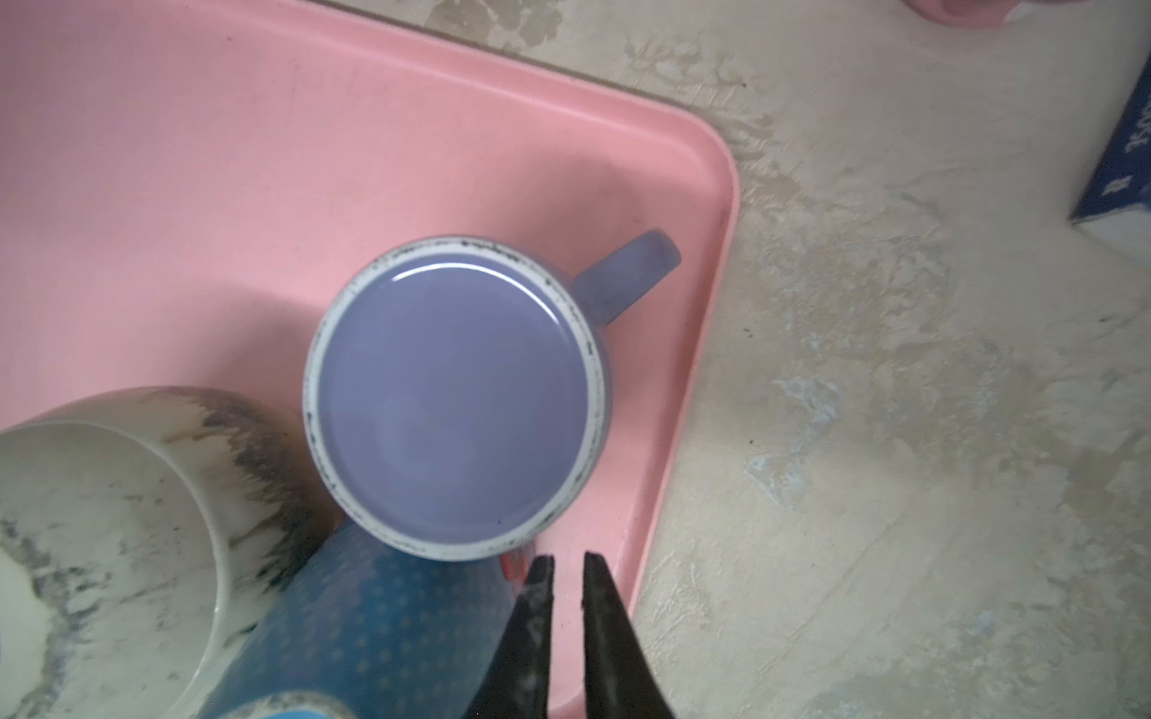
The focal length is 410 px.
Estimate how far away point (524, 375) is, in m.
0.098
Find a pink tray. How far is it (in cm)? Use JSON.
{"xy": [234, 145], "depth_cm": 18.4}
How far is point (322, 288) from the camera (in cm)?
18.5
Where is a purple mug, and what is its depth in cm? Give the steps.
Position in the image: (457, 378)
Endpoints: (394, 546), (517, 250)
Size in the image = √((517 - 394)² + (546 - 250)²) = 321 px
True size ≈ 7.3 cm
Depth = focal length · true size / size in the image = 410 · 7.3 / 321 = 9.3 cm
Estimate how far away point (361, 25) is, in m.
0.174
